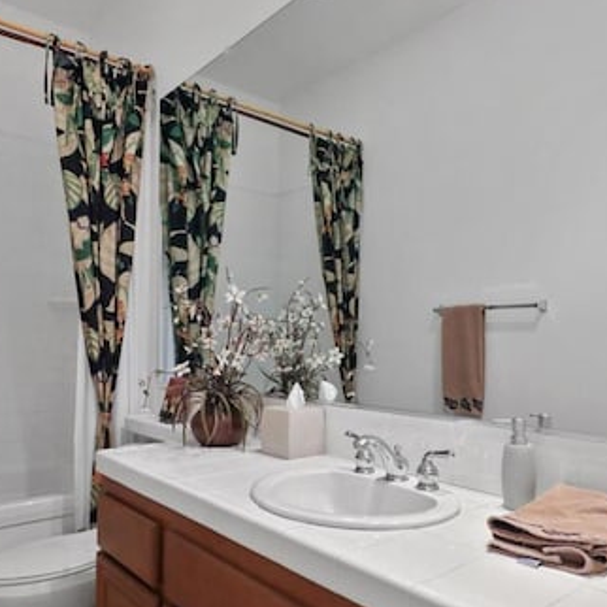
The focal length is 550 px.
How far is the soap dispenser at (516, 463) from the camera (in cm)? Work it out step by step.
Edge pixels: (518, 416), (517, 508)
Real span ≈ 18.6 cm
Span in pixels = sqrt((518 - 517)^2 + (508 - 416)^2) = 92 px
Distance = focal length * real span / span in pixels = 550 * 18.6 / 92 = 111.2 cm
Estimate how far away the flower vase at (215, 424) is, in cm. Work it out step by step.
Edge pixels: (189, 425), (248, 425)
Real span ≈ 18.7 cm
Span in pixels = 248 - 189 = 59 px
Distance = focal length * real span / span in pixels = 550 * 18.7 / 59 = 174.3 cm
